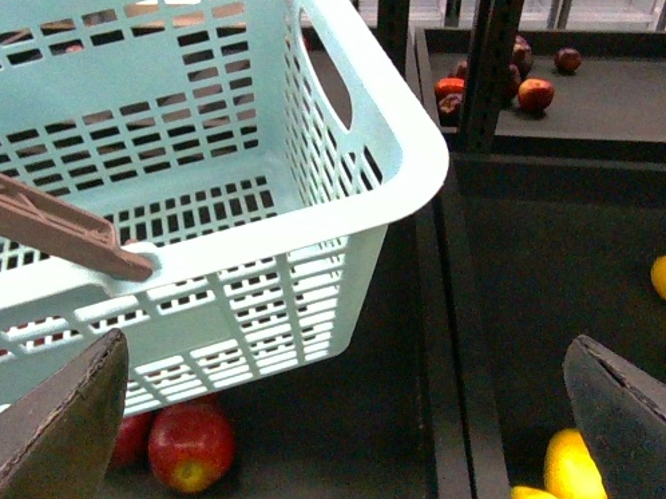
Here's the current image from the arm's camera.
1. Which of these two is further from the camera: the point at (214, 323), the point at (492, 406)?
point at (492, 406)
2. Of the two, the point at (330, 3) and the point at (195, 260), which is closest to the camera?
point at (195, 260)
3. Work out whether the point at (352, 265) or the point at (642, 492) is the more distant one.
point at (352, 265)
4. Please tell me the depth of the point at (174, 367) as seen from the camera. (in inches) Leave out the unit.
11.5
